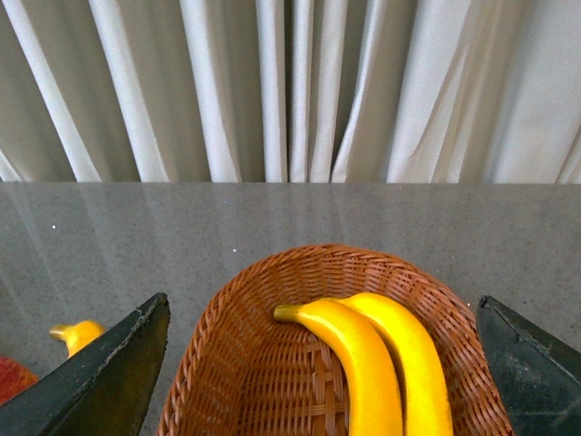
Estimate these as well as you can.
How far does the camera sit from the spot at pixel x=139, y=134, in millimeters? 629
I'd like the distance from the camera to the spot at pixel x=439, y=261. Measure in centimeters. 47.4
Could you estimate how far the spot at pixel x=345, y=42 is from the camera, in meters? 0.531
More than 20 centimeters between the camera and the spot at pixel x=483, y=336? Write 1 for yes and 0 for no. 0
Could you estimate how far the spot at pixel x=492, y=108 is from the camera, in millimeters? 591
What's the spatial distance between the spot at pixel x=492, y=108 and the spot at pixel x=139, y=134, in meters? 0.582
